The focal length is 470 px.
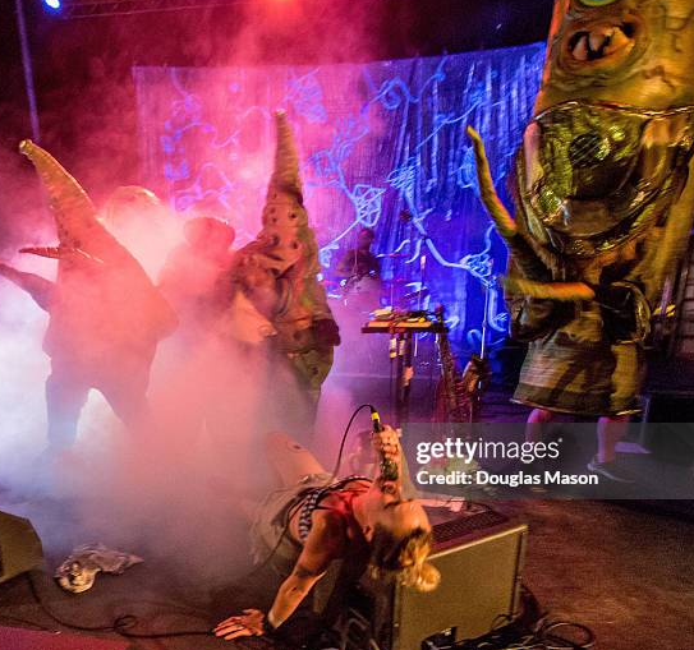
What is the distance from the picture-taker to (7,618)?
7.79ft

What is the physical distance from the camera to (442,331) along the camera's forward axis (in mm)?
3537

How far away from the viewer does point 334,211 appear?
9.02 meters

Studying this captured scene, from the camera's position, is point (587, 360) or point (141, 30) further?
point (141, 30)

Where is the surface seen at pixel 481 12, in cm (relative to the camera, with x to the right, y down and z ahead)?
(224, -525, 818)

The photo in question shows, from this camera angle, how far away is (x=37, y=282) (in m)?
3.71

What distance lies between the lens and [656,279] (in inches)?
129

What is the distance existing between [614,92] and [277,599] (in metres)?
3.32

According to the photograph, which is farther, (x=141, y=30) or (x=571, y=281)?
(x=141, y=30)

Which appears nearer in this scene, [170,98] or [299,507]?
[299,507]

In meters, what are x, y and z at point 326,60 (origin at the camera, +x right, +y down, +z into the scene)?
(-0.38, -4.74, 8.63)

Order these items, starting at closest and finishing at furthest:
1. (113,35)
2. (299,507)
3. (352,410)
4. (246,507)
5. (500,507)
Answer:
1. (299,507)
2. (246,507)
3. (500,507)
4. (352,410)
5. (113,35)

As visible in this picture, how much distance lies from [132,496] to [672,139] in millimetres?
4567

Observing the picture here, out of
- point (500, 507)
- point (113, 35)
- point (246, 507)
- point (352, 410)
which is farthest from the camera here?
point (113, 35)

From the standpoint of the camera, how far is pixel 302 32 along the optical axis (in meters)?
8.44

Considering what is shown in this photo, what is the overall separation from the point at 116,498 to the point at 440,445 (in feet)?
8.99

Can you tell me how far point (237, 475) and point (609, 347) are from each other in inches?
119

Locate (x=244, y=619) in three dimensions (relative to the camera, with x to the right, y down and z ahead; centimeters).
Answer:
(-50, 145, 226)

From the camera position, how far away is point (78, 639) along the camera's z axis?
1577 millimetres

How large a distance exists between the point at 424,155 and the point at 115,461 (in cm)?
713

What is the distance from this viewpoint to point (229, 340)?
3.94 meters

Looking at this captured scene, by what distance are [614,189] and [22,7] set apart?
7640 mm

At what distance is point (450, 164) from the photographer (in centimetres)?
861
